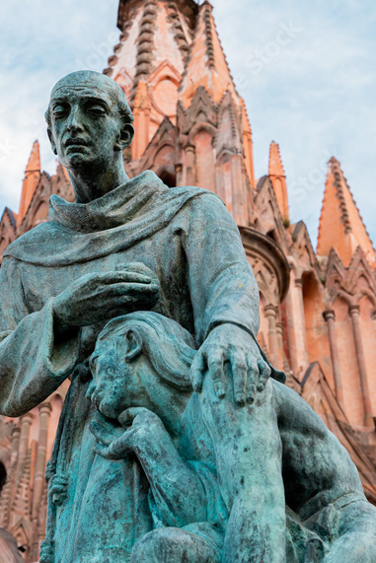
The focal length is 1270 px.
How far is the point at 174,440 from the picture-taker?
412 centimetres

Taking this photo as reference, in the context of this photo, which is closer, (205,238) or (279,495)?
(279,495)

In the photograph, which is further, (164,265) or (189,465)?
(164,265)

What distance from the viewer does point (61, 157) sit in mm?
4898

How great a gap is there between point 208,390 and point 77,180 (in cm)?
134

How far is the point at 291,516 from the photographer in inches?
157

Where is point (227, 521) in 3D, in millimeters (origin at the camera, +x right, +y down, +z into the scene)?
(114, 696, 3724)

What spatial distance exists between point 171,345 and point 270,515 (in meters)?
0.80

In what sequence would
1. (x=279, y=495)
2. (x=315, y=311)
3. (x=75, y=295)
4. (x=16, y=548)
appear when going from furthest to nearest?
(x=315, y=311), (x=16, y=548), (x=75, y=295), (x=279, y=495)

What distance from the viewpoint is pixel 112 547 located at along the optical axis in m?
3.91

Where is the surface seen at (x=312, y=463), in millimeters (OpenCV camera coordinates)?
(398, 585, 4106)

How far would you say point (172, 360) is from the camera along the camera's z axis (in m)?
4.21

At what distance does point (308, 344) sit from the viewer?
33871mm

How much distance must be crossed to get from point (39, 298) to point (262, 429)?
1291 millimetres

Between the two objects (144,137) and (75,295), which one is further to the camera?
(144,137)

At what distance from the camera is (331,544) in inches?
151

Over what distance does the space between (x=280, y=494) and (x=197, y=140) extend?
28.7 m

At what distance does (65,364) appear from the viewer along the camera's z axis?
4436 millimetres

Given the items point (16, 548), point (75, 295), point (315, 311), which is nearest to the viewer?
point (75, 295)

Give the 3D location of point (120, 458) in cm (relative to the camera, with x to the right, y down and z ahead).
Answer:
(-21, 57, 408)

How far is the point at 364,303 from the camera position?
3473 centimetres

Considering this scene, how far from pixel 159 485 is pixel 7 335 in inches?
40.8

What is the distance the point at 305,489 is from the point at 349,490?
0.15m
